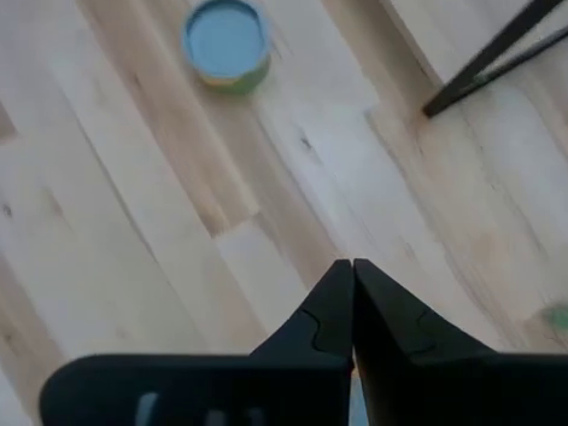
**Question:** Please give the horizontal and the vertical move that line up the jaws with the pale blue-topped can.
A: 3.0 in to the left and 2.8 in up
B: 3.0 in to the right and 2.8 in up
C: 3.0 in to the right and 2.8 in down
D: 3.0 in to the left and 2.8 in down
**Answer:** A: 3.0 in to the left and 2.8 in up

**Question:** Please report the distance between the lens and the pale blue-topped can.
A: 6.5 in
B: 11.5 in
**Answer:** B: 11.5 in

